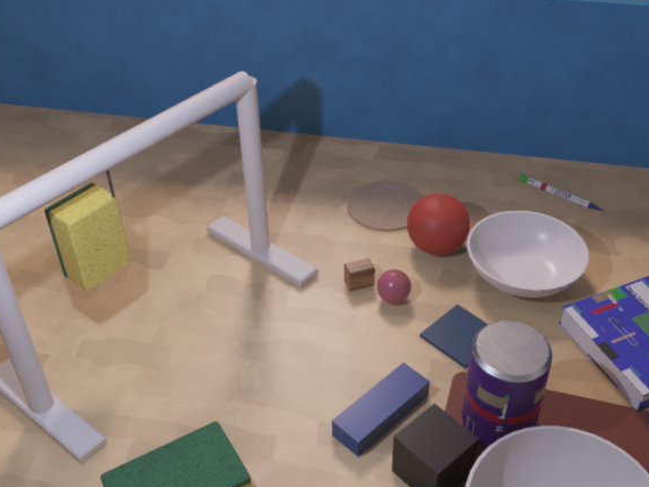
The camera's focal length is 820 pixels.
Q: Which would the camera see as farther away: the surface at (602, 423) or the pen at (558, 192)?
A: The pen at (558, 192)
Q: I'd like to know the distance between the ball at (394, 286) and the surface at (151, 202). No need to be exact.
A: Approximately 37 cm
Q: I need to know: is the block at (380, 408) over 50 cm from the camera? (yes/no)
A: Yes
